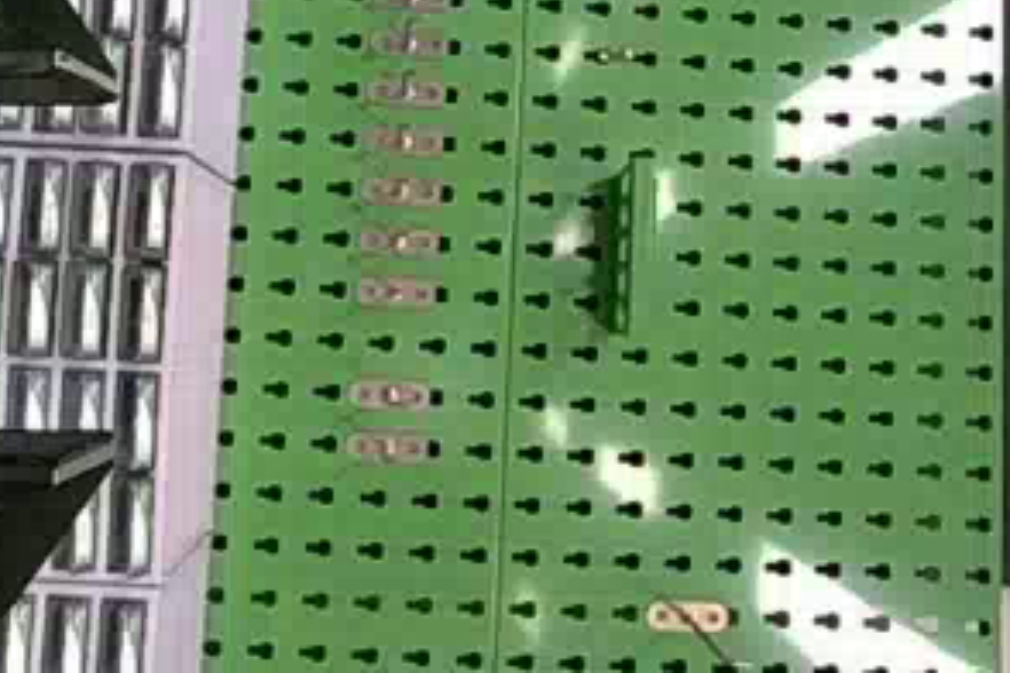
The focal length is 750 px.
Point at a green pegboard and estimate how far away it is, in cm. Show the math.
Position in the image: (699, 348)
Endpoints: (238, 260), (997, 260)
Size in pixels = 997 - 238 = 759 px
Physical size ≈ 76.4 cm
Distance = focal length * physical size / size in pixels = 750 * 76.4 / 759 = 75.5 cm
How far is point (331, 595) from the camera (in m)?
0.71
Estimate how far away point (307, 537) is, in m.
0.72
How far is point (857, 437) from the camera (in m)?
0.73
